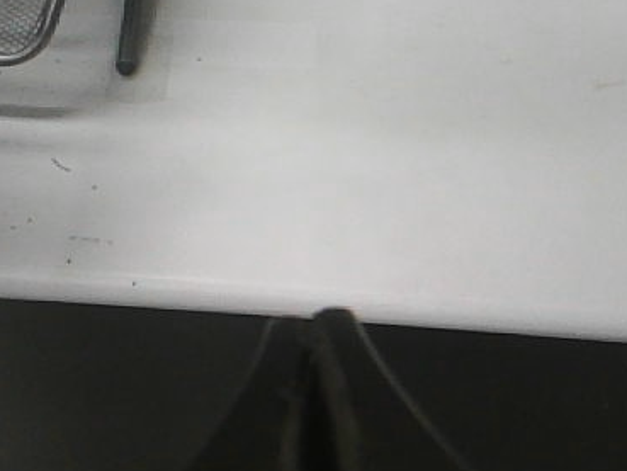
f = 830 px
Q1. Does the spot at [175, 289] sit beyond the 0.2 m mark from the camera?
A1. yes

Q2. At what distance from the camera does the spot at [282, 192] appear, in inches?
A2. 15.6 in

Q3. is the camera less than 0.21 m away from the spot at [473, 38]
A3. no

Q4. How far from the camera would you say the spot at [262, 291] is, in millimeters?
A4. 378 mm

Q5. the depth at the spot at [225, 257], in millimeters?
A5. 384 mm

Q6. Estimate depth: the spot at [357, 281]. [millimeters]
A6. 380 mm

